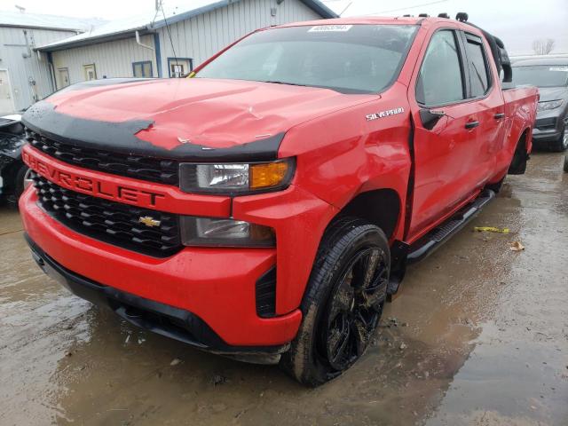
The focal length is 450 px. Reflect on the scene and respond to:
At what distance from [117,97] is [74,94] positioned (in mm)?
351

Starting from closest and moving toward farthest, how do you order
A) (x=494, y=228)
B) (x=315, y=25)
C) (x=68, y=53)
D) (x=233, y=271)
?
(x=233, y=271) < (x=315, y=25) < (x=494, y=228) < (x=68, y=53)

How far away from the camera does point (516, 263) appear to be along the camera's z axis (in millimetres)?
3912

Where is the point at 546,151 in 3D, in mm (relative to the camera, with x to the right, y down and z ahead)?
(5552, -1306, 9531)

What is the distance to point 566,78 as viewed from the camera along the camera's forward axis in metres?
9.33

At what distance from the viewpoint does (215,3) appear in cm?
1295

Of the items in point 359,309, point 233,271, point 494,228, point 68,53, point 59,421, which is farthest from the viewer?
point 68,53

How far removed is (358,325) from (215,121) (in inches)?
53.1

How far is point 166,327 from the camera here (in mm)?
1924

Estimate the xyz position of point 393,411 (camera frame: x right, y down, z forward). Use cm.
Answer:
(52, 94, 213)

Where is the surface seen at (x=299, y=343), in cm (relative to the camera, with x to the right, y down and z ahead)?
(7, 58, 202)

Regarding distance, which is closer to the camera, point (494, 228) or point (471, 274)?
point (471, 274)

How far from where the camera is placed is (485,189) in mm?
4805

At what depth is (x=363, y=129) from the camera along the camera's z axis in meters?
2.12

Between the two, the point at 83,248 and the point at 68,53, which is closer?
the point at 83,248

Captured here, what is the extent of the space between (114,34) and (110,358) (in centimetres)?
1231

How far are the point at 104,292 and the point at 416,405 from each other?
1551mm

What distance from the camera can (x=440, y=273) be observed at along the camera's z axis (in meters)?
3.71

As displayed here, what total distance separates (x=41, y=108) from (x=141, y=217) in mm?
1027

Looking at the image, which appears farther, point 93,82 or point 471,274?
point 471,274

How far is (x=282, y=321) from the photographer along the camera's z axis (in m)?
1.86

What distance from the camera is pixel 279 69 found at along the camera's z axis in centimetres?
302

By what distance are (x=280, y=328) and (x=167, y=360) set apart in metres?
0.94
